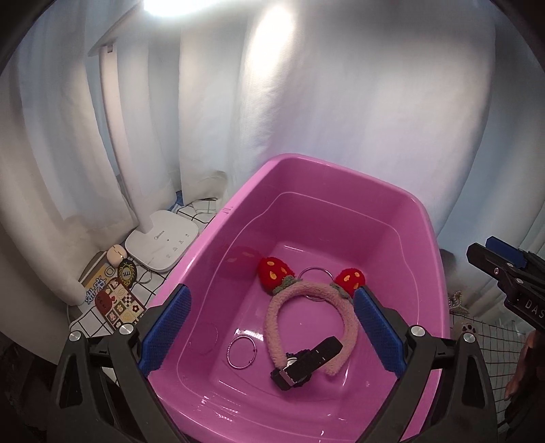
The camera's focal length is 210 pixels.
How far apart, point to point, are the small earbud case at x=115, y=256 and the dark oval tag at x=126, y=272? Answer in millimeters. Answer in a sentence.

I'd say 48 millimeters.

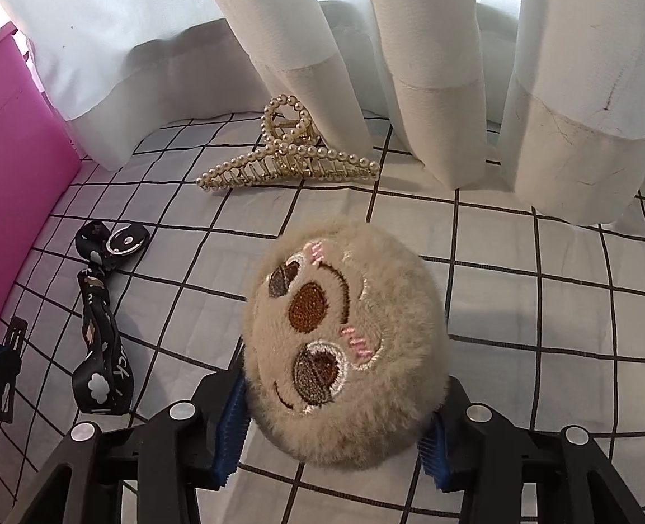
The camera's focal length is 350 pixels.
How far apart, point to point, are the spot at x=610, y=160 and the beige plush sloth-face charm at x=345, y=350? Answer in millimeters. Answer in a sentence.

I'd say 149 millimeters.

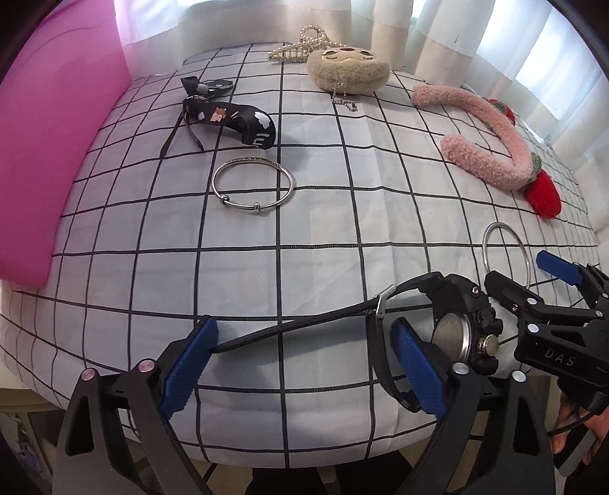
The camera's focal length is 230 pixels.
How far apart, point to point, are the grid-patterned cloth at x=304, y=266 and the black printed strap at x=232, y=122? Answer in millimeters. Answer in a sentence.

I'd say 106 millimeters.

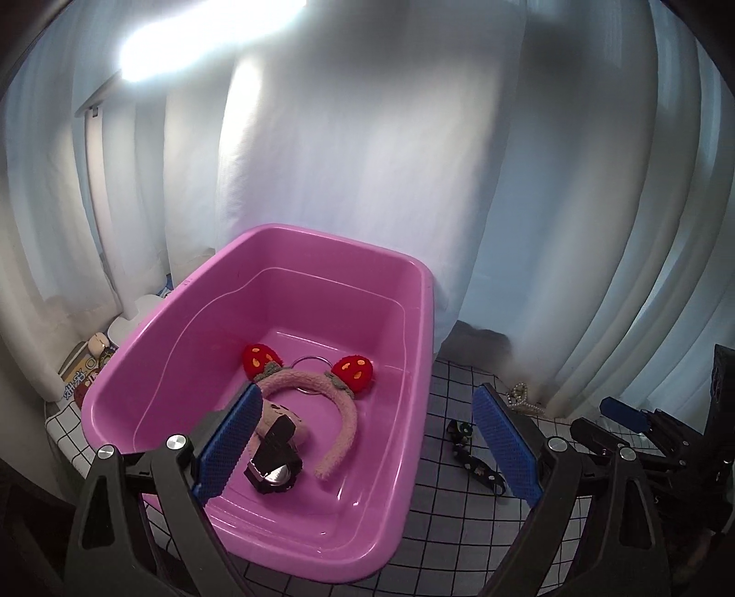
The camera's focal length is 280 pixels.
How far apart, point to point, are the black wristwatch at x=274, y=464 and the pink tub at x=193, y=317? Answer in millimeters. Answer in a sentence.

I'd say 173 millimeters.

